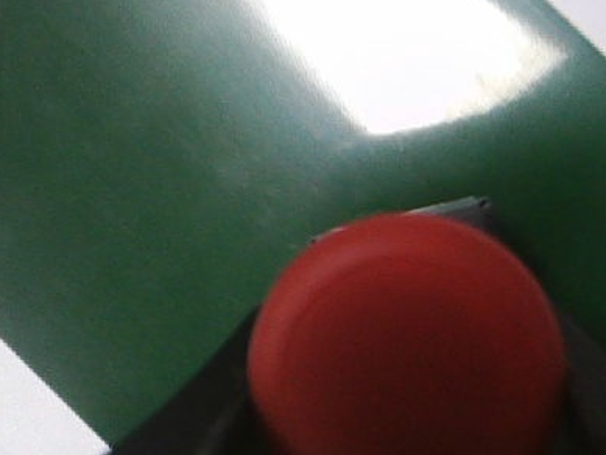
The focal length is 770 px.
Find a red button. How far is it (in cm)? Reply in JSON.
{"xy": [407, 351], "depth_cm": 8.3}
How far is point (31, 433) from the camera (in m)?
0.259
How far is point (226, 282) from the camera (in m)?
0.184
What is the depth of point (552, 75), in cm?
18.0
